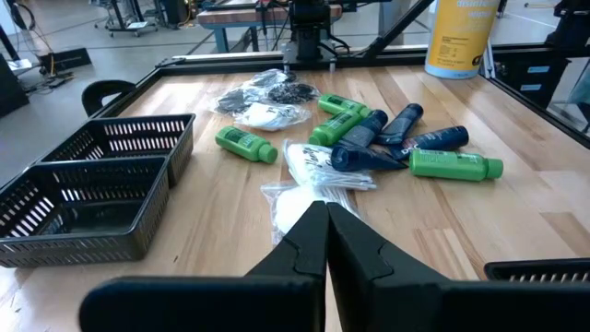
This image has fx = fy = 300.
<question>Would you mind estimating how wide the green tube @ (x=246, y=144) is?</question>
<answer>4 centimetres</answer>
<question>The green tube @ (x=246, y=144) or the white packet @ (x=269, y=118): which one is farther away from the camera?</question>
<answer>the white packet</answer>
